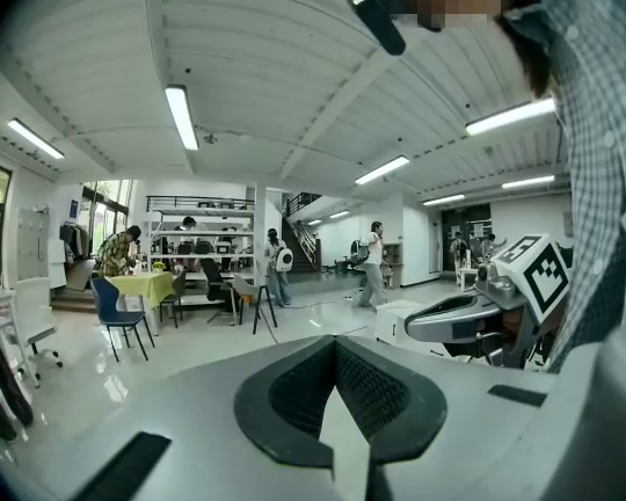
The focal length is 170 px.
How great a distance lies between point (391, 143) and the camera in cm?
248.0

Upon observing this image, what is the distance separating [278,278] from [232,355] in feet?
5.972

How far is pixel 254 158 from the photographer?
3140mm

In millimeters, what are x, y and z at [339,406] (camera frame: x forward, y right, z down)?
(983, 159, 1110)

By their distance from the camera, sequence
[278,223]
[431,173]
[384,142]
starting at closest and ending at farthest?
1. [384,142]
2. [431,173]
3. [278,223]

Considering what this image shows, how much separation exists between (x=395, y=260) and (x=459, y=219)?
2.835 metres

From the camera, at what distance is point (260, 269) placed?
3.476m

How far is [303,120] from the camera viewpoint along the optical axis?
2123 mm

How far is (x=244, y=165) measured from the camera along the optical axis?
337.9 cm

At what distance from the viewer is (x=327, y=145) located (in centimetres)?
272.1

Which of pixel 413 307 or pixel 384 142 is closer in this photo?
pixel 413 307

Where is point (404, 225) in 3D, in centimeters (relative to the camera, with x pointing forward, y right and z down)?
(438.8, 248.0, -69.9)

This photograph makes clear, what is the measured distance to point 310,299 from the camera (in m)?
3.659

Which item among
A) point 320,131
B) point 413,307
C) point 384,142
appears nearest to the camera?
point 413,307

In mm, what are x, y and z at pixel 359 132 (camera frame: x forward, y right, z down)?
(2316, 677, -1800)

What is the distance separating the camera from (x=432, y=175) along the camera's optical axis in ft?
11.159

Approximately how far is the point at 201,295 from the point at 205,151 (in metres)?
2.663

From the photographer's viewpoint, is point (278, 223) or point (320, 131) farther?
point (278, 223)

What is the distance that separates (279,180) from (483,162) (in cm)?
449.4

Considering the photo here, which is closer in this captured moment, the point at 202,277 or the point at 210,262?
the point at 210,262

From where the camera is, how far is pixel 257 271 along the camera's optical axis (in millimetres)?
3421

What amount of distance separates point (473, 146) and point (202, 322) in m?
5.104

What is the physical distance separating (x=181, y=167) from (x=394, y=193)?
5298 mm
